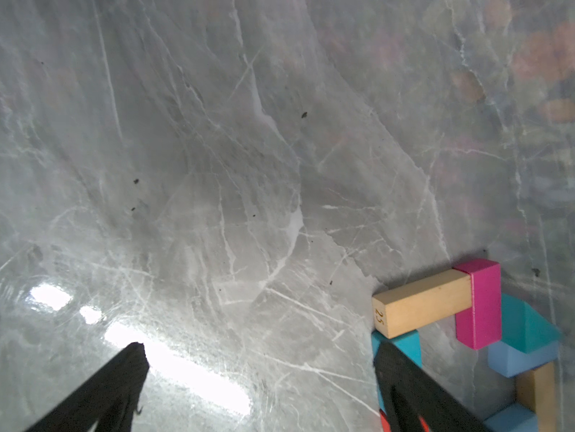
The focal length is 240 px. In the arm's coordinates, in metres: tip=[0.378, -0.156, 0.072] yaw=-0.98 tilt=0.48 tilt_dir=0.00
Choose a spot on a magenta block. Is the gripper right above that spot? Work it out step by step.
Magenta block: pixel (478, 321)
Going straight down, the gripper lands at: (241, 295)
Gap right in the image ≈ 0.181 m
Gap up in the image ≈ -0.032 m
Image right, in the arm's axes = (cos(yaw), sin(yaw)) = (cos(-0.98), sin(-0.98)) = (0.557, -0.830)
Image up, in the arm's axes = (-sin(yaw), cos(yaw)) = (0.830, 0.557)
Move = gap right × image right + gap up × image up = 0.181 × (0.557, -0.830) + (-0.032) × (0.830, 0.557) = (0.074, -0.168) m
New position = tip + move = (0.378, -0.156) + (0.074, -0.168) = (0.452, -0.324) m
Distance to move = √(0.074² + (-0.168)²) = 0.184 m
Lined up (within 0.02 m)? 0.184 ≥ 0.02, so no
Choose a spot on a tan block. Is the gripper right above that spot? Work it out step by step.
Tan block: pixel (409, 306)
Going straight down, the gripper lands at: (241, 295)
Gap right in the image ≈ 0.116 m
Gap up in the image ≈ -0.014 m
Image right, in the arm's axes = (cos(yaw), sin(yaw)) = (cos(-0.98), sin(-0.98)) = (0.557, -0.830)
Image up, in the arm's axes = (-sin(yaw), cos(yaw)) = (0.830, 0.557)
Move = gap right × image right + gap up × image up = 0.116 × (0.557, -0.830) + (-0.014) × (0.830, 0.557) = (0.053, -0.104) m
New position = tip + move = (0.378, -0.156) + (0.053, -0.104) = (0.431, -0.260) m
Distance to move = √(0.053² + (-0.104)²) = 0.117 m
Lined up (within 0.02 m)? 0.117 ≥ 0.02, so no
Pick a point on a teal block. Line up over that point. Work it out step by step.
Teal block: pixel (529, 332)
Going straight down, the gripper lands at: (241, 295)
Gap right in the image ≈ 0.209 m
Gap up in the image ≈ -0.035 m
Image right, in the arm's axes = (cos(yaw), sin(yaw)) = (cos(-0.98), sin(-0.98)) = (0.557, -0.830)
Image up, in the arm's axes = (-sin(yaw), cos(yaw)) = (0.830, 0.557)
Move = gap right × image right + gap up × image up = 0.209 × (0.557, -0.830) + (-0.035) × (0.830, 0.557) = (0.087, -0.193) m
New position = tip + move = (0.378, -0.156) + (0.087, -0.193) = (0.465, -0.349) m
Distance to move = √(0.087² + (-0.193)²) = 0.212 m
Already lined up (within 0.02 m)? 0.212 ≥ 0.02, so no
